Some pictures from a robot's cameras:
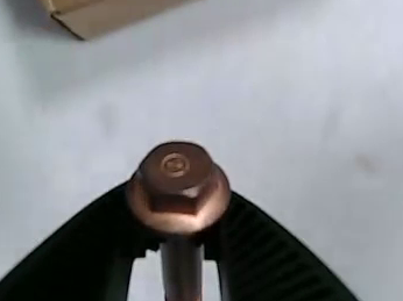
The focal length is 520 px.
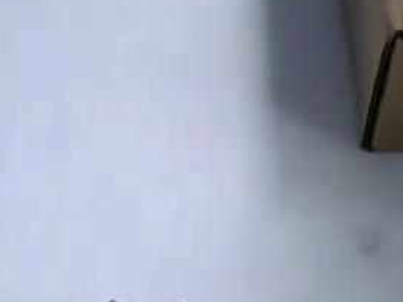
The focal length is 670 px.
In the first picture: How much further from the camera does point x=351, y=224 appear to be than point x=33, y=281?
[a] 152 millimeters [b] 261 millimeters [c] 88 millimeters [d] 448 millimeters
[a] 152 millimeters
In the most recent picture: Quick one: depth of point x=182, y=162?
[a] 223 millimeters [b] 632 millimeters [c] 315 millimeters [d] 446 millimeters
[a] 223 millimeters
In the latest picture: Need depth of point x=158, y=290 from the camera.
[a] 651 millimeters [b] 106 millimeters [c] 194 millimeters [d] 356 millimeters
[c] 194 millimeters
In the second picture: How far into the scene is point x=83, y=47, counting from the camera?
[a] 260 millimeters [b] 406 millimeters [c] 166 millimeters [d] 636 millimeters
[a] 260 millimeters
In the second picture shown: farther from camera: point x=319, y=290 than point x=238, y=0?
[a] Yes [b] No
[b] No
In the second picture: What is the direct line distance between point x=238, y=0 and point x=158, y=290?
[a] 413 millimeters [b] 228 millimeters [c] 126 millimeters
[c] 126 millimeters
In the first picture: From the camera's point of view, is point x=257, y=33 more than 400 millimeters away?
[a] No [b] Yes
[a] No
